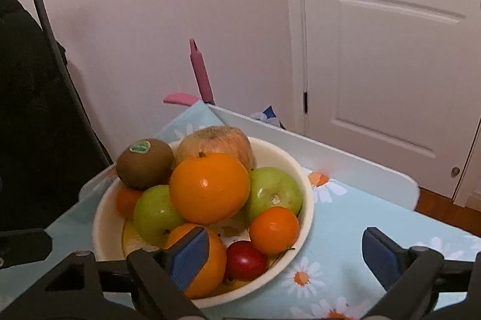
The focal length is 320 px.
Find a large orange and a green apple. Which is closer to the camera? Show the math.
Large orange: at (209, 185), depth ≈ 21.2 cm
Green apple: at (272, 186), depth ≈ 25.3 cm
Comparison: 21.2 < 25.3
Closer to the camera: large orange
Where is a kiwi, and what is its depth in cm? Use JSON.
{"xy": [143, 166], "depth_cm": 27.1}
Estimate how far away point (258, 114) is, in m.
1.295
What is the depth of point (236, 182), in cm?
22.0
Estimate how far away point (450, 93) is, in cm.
100.9
